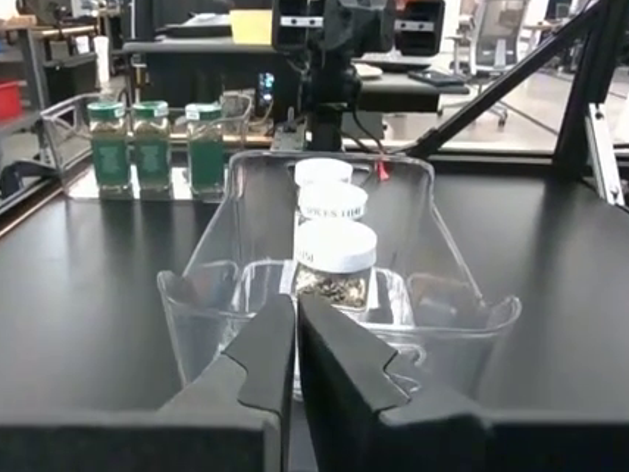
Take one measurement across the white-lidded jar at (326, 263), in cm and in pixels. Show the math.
Physical size: about 4.0 cm
Opposite edges: (297, 261), (373, 268)
Size in the image = sqrt((373 - 297)^2 + (268 - 261)^2) = 76 px
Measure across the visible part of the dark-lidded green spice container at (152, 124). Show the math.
Physical size: about 11.0 cm
Opposite edges: (151, 102), (151, 190)
Size in the image = 190 - 102 = 88 px
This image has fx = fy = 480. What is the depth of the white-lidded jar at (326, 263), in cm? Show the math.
Depth = focal length * physical size / size in the image = 480 * 4.0 / 76 = 25.3 cm
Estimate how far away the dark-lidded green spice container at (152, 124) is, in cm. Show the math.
Depth = focal length * physical size / size in the image = 480 * 11.0 / 88 = 60.0 cm
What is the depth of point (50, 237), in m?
0.50
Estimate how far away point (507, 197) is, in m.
0.59
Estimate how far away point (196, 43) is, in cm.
119.4
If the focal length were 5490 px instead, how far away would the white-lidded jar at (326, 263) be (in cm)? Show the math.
Depth = focal length * physical size / size in the image = 5490 * 4.0 / 76 = 288.9 cm
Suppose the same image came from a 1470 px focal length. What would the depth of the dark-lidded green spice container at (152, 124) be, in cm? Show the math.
Depth = focal length * physical size / size in the image = 1470 * 11.0 / 88 = 183.8 cm
